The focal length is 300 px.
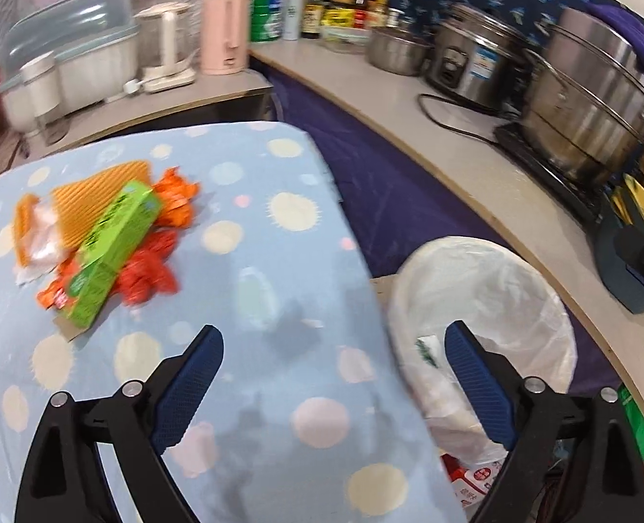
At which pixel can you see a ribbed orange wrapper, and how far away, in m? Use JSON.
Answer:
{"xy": [88, 198], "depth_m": 0.213}

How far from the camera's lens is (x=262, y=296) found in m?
0.290

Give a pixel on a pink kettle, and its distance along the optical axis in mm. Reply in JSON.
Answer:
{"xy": [227, 33], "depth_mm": 571}

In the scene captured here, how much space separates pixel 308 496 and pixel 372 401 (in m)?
0.106

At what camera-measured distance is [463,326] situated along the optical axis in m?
0.102

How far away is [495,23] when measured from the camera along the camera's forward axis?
44.1cm

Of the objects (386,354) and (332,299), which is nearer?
(386,354)

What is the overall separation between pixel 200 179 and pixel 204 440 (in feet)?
1.013

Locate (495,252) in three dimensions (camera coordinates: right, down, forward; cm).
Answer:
(23.3, -0.9, 35.3)

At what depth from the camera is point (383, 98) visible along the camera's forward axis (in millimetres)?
551

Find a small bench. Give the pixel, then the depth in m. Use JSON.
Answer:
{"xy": [253, 227], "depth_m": 0.336}

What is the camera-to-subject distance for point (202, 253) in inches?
11.99

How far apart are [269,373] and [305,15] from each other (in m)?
1.035

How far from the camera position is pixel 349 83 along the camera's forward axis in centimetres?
57.7

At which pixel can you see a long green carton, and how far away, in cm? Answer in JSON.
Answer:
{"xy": [113, 246], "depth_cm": 22.2}

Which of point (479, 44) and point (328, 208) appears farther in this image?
point (479, 44)

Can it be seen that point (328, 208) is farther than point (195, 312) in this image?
Yes

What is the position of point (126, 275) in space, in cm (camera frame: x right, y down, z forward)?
(-18.3, 1.6, 23.6)

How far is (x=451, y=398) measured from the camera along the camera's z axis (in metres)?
0.223

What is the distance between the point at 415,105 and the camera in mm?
556

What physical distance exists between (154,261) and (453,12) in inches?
32.21
